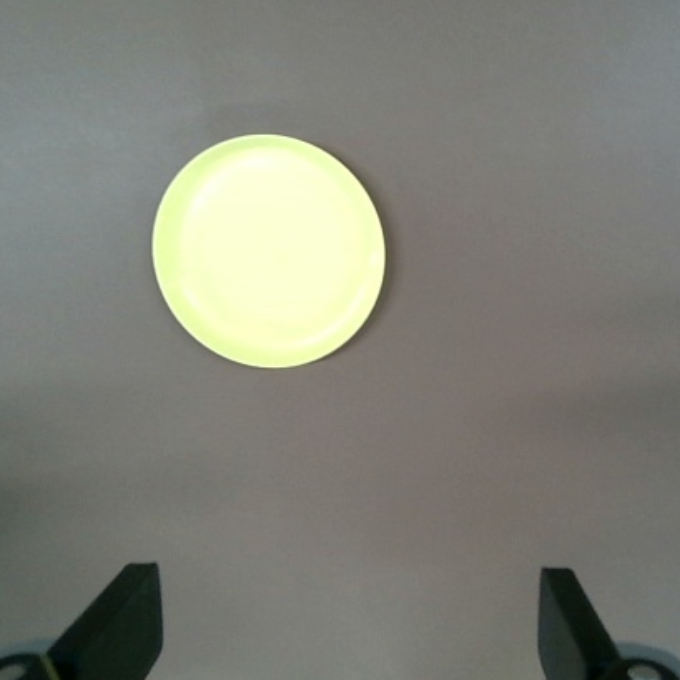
**Not the length, the width: how wide is the yellow plate? No need to be exact. Say it as you would aloud.**
eighteen centimetres

